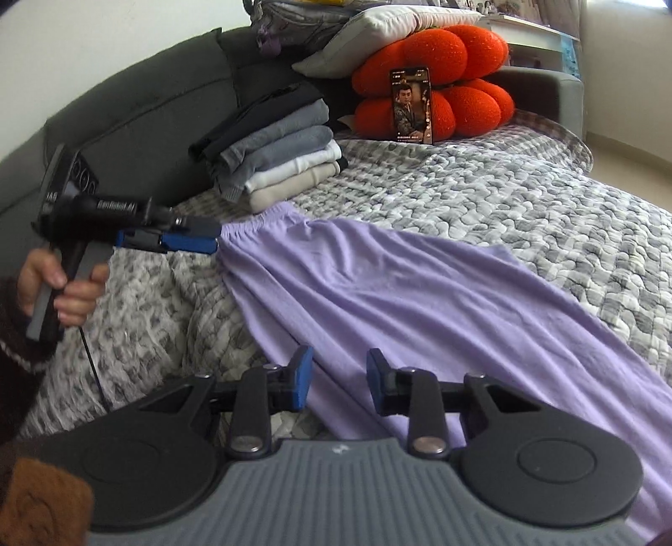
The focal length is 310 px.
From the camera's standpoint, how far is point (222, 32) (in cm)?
61.7

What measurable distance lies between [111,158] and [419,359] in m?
0.760

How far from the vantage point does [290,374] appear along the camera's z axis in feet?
0.306

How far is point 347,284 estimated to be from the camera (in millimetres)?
216

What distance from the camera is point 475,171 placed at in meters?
0.326

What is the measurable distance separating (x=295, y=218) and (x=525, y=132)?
19.35 inches

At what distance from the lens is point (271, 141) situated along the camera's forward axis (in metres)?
0.403

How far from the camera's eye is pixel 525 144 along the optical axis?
1.465ft

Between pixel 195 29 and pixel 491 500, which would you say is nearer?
pixel 491 500

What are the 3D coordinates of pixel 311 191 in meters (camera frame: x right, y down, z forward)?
(-0.039, -0.131, 0.452)

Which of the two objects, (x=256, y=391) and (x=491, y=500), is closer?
(x=491, y=500)

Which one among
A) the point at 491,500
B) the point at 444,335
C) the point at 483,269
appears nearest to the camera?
the point at 491,500

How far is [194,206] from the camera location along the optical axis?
55.8cm

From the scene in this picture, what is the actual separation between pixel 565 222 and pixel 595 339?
14.2cm

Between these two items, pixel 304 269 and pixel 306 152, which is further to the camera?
pixel 306 152

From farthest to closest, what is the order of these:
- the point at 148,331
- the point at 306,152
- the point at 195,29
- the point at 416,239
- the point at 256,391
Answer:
the point at 195,29 → the point at 306,152 → the point at 148,331 → the point at 416,239 → the point at 256,391

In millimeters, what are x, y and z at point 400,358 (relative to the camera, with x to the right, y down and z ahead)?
(33, 41, 161)

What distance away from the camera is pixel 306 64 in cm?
61.3

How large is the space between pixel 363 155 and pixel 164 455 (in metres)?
0.501

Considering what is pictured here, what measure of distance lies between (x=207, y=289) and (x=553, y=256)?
0.307m

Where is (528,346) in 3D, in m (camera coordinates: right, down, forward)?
(0.104, 0.036, 0.147)

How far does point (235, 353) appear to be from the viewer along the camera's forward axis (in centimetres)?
20.9

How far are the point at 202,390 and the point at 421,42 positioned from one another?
577 millimetres
